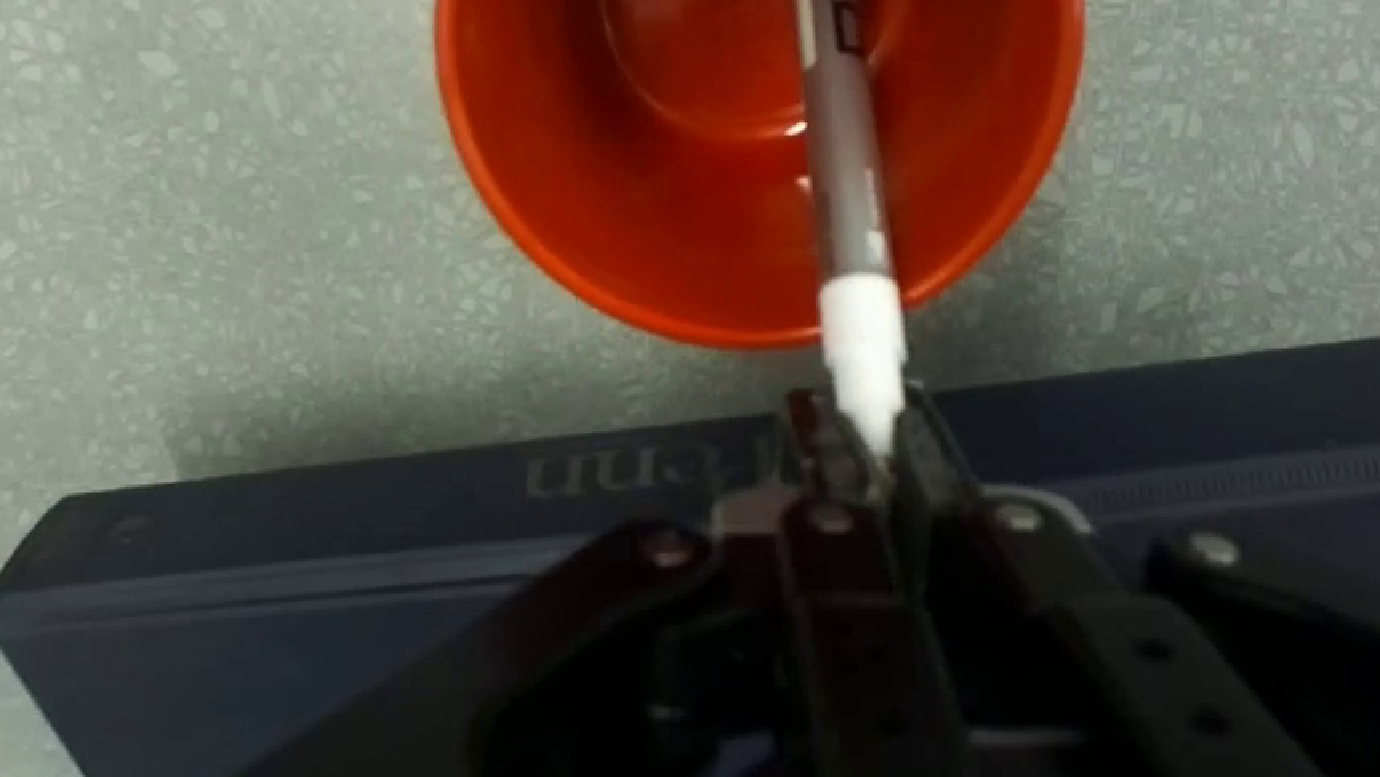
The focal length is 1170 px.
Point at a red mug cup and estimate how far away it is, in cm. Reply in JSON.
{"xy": [618, 47], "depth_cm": 23.4}
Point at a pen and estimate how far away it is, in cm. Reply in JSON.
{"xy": [860, 290], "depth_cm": 16.2}
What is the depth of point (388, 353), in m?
0.282
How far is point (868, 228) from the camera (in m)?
0.166
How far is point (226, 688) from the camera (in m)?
0.233
